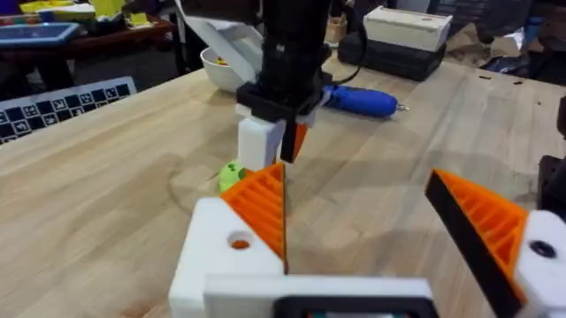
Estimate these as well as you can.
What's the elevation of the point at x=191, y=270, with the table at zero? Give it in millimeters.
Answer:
207 mm
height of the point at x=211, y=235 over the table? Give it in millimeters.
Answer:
205 mm
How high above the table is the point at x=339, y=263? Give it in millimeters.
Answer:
0 mm
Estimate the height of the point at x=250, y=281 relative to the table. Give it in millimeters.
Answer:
213 mm
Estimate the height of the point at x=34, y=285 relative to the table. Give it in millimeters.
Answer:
0 mm
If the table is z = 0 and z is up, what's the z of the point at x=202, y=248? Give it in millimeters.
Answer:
206 mm
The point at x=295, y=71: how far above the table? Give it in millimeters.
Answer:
181 mm
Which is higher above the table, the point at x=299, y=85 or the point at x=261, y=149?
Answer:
the point at x=299, y=85
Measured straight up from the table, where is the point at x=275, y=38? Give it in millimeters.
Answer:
208 mm
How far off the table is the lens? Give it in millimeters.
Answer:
289 mm
